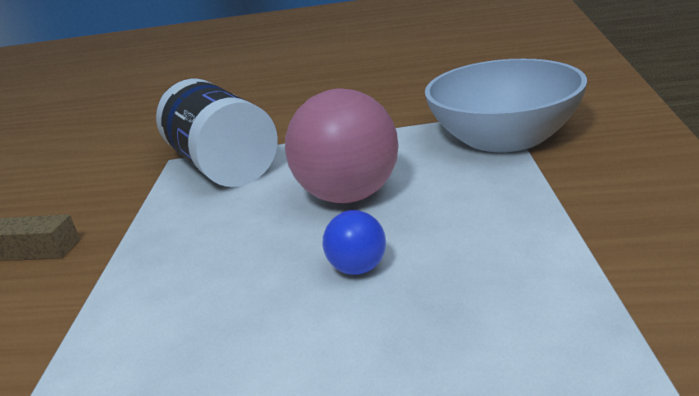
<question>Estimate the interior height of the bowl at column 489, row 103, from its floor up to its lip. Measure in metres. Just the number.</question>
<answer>0.034</answer>
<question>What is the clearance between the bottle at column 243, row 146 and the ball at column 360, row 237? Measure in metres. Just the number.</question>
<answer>0.120</answer>
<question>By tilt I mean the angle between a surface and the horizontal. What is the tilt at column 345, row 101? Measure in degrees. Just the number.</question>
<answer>22</answer>
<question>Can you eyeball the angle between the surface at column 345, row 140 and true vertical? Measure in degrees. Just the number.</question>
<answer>27</answer>
